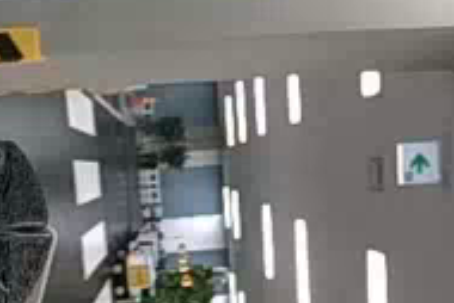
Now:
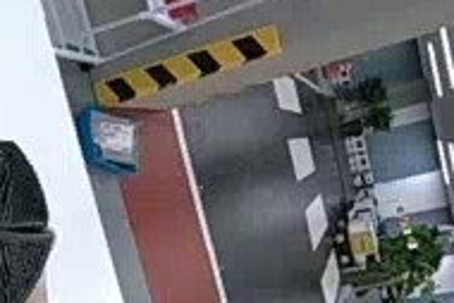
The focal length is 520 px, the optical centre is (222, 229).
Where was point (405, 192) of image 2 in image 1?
[189, 230]
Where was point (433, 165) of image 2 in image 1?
[217, 209]
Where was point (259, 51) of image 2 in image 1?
[15, 53]
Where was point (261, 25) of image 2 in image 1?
[20, 24]
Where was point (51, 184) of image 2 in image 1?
out of view
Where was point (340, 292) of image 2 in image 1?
out of view
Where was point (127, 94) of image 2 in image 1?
out of view
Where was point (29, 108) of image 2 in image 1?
out of view
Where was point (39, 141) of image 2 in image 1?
out of view
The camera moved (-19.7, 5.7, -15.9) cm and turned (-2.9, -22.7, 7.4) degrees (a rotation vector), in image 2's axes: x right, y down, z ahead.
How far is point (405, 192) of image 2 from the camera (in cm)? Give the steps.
Same point in image 1: (189, 230)
Lens distortion: small
Corrected for the turn = (189, 230) rotated by (2.9, 22.7, -7.4) degrees = (400, 193)
Parallax in x = 400 - 405 = -5 px, too small to triangulate
Estimated depth ≈ 1211.9 cm
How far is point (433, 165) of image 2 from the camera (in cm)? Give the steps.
Same point in image 1: (217, 209)
Lens distortion: small
Corrected for the turn = (217, 209) rotated by (2.9, 22.7, -7.4) degrees = (429, 166)
Parallax in x = 429 - 433 = -4 px, too small to triangulate
Estimated depth ≈ 1189.3 cm
